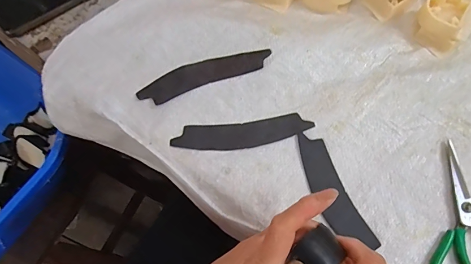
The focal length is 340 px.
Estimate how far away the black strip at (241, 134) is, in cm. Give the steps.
Edges: (169, 142), (314, 126)
Actual size ≈ 16.3 cm
Size in pixels = √((314 - 169)² + (142 - 126)²) = 146 px
Depth = focal length × actual size / size in pixels = 340 × 16.3 / 146 = 38.0 cm
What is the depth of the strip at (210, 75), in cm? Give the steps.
Edges: (136, 97), (270, 50)
Actual size ≈ 16.4 cm
Size in pixels = √((270 - 136)² + (97 - 50)²) = 142 px
Depth = focal length × actual size / size in pixels = 340 × 16.4 / 142 = 39.3 cm
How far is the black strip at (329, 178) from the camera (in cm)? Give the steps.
Edges: (303, 132), (365, 244)
Actual size ≈ 13.6 cm
Size in pixels = √((365 - 303)² + (244 - 132)²) = 128 px
Depth = focal length × actual size / size in pixels = 340 × 13.6 / 128 = 36.1 cm
